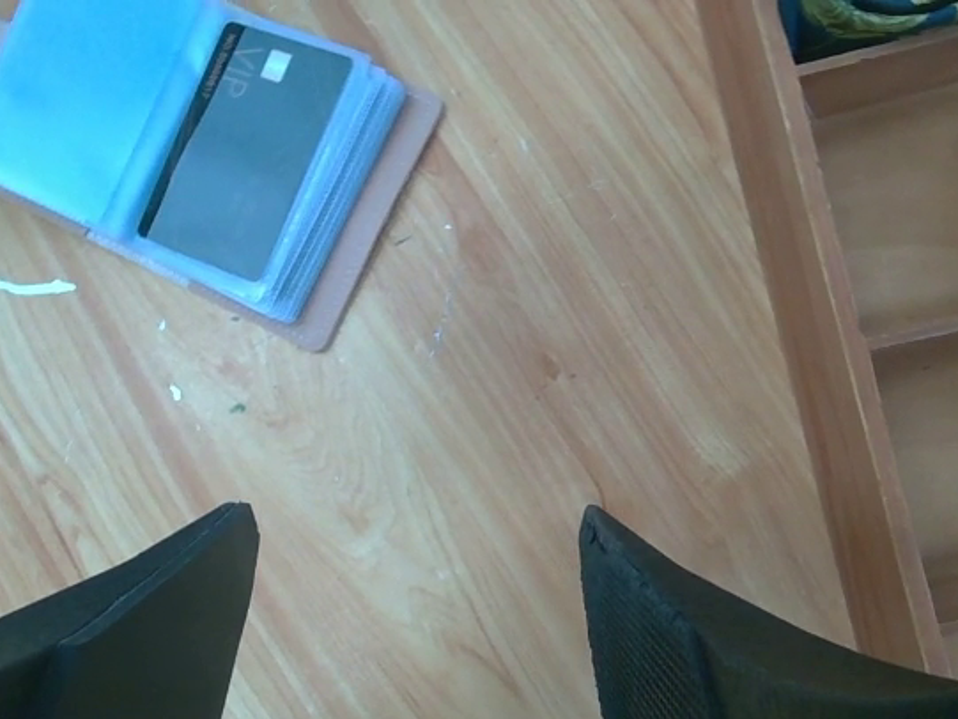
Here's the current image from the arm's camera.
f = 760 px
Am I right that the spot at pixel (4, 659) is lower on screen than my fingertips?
Yes
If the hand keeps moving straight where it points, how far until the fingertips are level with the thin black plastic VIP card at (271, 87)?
0.182 m
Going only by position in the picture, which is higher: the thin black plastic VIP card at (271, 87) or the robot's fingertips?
The thin black plastic VIP card at (271, 87)
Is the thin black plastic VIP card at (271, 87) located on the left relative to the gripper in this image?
Yes
